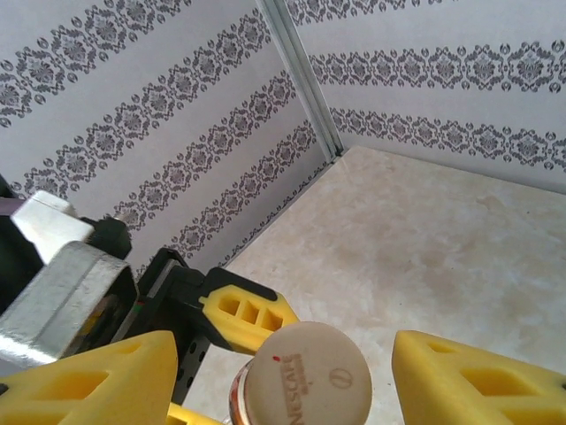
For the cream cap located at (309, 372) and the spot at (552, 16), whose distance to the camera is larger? The spot at (552, 16).
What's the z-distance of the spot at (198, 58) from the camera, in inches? 25.9 inches.
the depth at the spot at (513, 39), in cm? 44.8 centimetres.
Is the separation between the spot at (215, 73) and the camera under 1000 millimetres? Yep.
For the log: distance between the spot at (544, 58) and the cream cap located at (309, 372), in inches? 21.0 inches.
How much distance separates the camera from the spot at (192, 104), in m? 0.678 metres.
